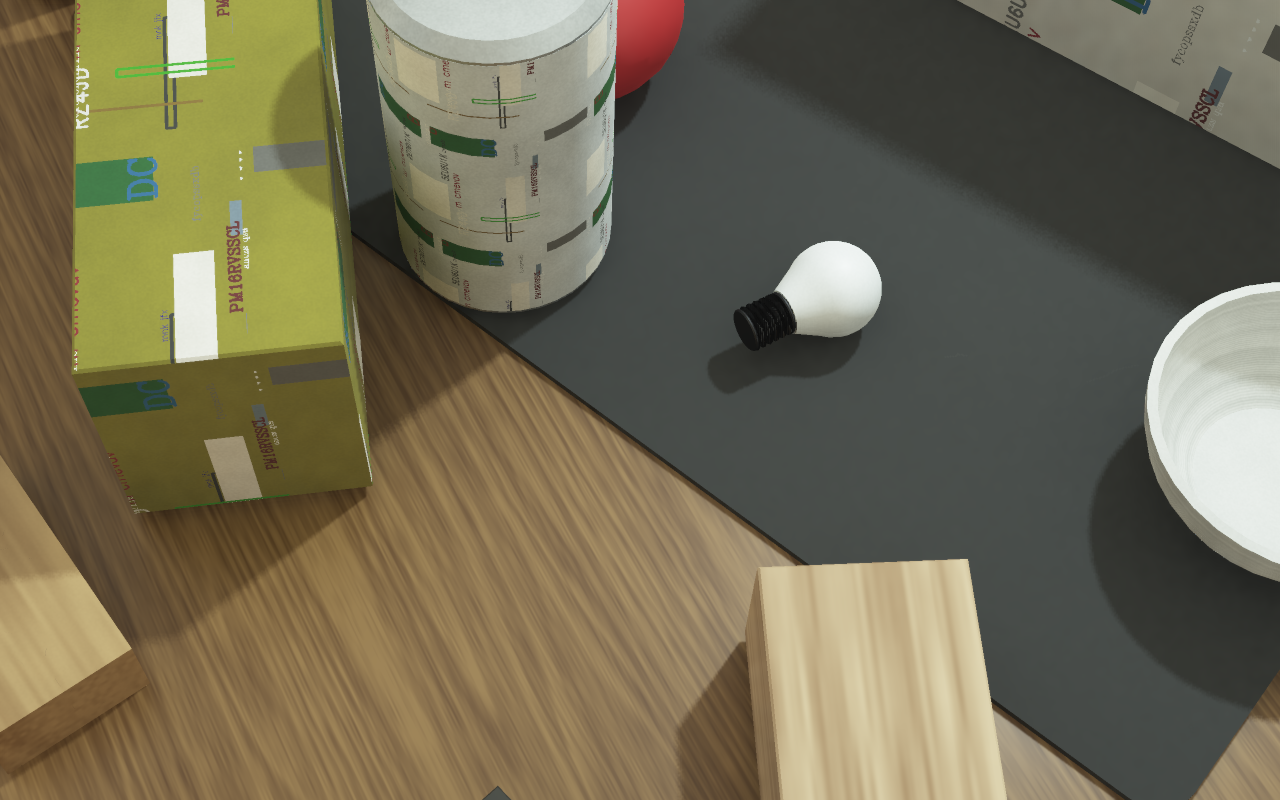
- the bulb seen at (815, 297) camera distance: 54.3cm
- the point at (821, 484) ↔ the bulb seen at (815, 297) distance: 5.5cm
- the point at (593, 696) depth (from camera): 50.5cm
- the point at (821, 484) depth: 53.8cm
- range to the point at (254, 509): 53.1cm
- closer to viewer the point at (307, 147) vs the point at (59, 90): the point at (307, 147)
